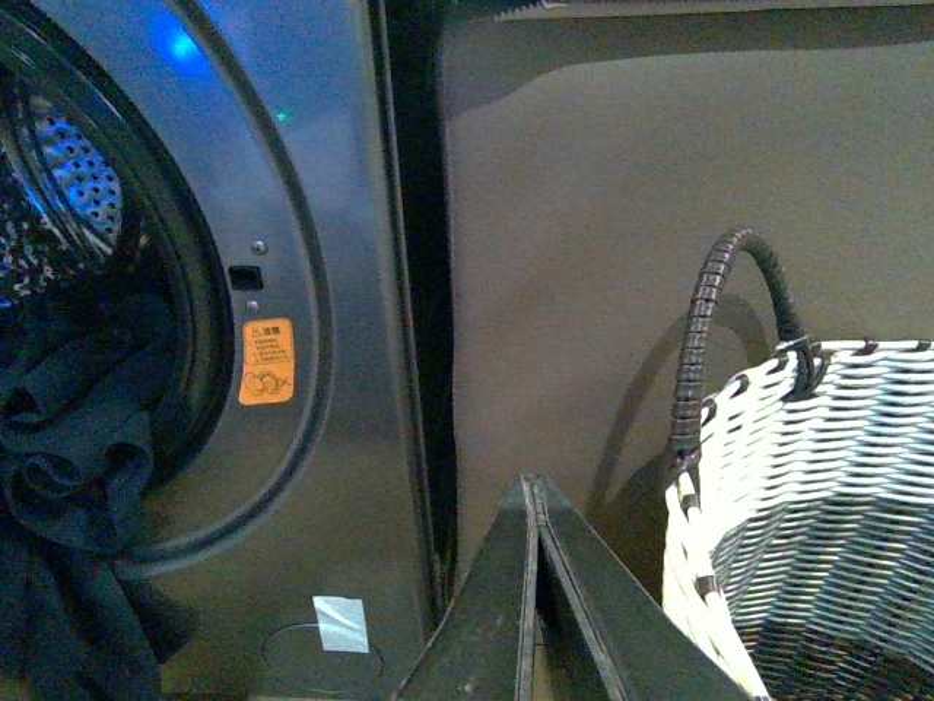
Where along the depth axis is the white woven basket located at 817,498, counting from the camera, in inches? 15.7 inches
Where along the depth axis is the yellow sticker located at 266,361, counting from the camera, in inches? 14.5 inches
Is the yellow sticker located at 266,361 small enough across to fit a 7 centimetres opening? yes
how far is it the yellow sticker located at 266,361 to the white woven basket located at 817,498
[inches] 15.1 inches
